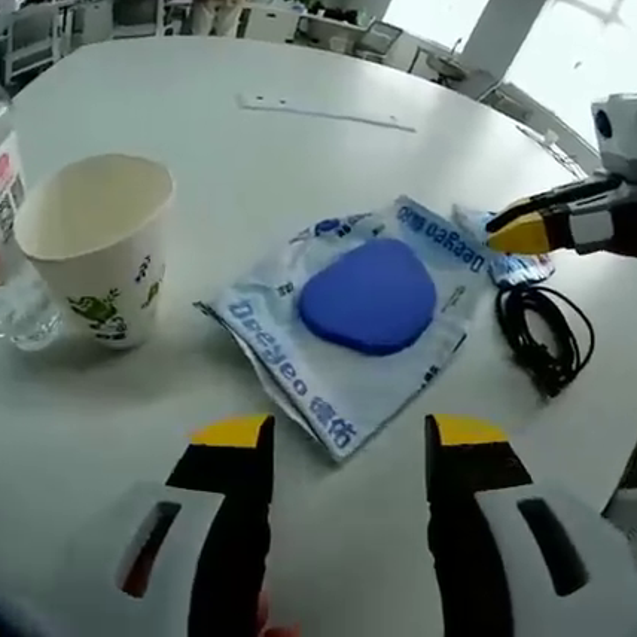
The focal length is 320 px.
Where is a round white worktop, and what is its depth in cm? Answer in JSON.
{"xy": [311, 149], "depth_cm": 31.9}
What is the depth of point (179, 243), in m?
0.19
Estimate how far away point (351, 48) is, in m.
2.57
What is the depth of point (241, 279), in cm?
17.3
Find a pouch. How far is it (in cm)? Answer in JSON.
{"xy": [329, 390], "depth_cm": 15.5}
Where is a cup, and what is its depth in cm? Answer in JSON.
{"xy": [97, 268], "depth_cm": 8.4}
